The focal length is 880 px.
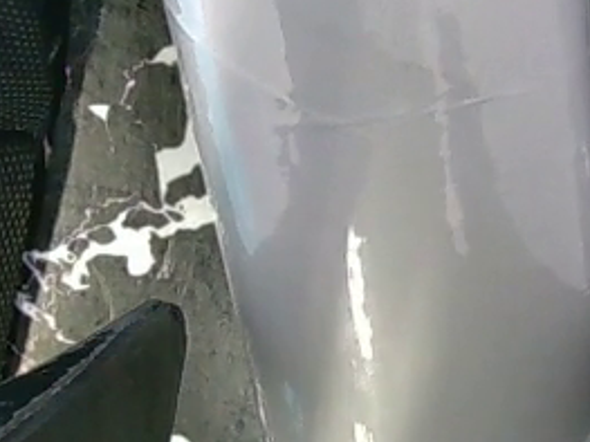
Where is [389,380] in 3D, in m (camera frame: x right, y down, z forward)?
(0.014, 0.023, 0.128)

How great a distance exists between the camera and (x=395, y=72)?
4.44 inches

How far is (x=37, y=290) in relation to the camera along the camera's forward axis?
201mm

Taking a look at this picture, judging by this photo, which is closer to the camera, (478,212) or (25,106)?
(478,212)

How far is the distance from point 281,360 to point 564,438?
0.149 feet

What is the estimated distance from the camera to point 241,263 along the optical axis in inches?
5.33

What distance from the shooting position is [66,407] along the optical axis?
10.2cm

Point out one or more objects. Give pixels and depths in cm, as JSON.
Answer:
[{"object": "tube", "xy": [389, 151], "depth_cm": 11.7}]

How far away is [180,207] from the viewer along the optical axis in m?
0.190

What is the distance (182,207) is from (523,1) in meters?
0.097

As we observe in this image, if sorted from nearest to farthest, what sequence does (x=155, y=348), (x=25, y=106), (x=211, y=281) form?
(x=155, y=348) < (x=25, y=106) < (x=211, y=281)

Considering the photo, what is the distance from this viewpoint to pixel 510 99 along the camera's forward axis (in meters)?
0.115

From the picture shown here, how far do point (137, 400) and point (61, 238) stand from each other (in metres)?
0.077

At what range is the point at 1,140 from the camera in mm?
174

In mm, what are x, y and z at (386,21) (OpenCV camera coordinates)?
(12, -25, 111)

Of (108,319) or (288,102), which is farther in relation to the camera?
(108,319)

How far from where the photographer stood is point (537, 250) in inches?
4.80

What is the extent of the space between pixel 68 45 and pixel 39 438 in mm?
103
